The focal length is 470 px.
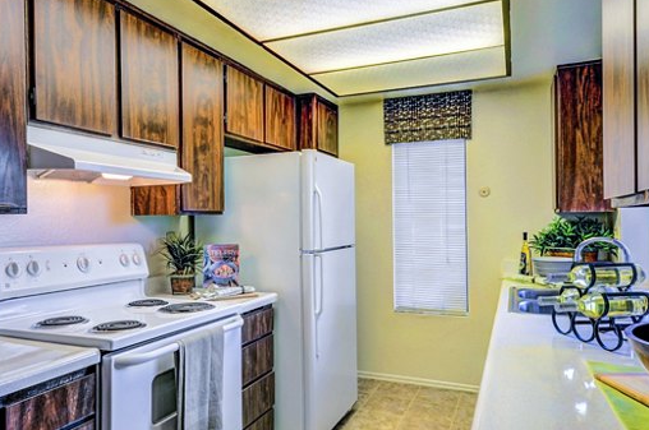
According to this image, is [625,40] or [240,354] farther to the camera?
[240,354]

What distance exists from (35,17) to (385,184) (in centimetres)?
277

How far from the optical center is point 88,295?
2132 mm

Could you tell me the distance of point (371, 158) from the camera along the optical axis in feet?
13.0

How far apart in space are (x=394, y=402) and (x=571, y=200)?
73.0 inches

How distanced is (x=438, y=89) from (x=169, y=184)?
7.26 feet

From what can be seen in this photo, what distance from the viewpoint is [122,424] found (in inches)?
62.1

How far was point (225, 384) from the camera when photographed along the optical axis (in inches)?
85.1

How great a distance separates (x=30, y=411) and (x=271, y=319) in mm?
1452

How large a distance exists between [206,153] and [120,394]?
135 cm

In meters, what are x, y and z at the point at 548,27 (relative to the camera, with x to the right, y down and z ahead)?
(1.10, -0.92, 2.33)

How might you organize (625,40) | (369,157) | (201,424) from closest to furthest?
(625,40) → (201,424) → (369,157)

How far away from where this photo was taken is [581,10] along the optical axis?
2144mm

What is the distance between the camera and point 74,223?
2.20 m

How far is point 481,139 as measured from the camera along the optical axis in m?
3.63

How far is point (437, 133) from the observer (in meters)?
3.70

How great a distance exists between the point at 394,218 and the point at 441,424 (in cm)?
158

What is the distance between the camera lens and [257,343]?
2.50 metres

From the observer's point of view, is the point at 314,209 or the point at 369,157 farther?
the point at 369,157

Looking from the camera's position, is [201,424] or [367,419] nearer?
[201,424]

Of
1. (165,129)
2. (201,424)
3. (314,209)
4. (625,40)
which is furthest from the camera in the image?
(314,209)

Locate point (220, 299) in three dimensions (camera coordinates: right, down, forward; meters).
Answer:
(-0.54, 0.44, 2.41)

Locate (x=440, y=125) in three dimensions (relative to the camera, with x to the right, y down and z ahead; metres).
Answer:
(0.90, -0.70, 3.69)
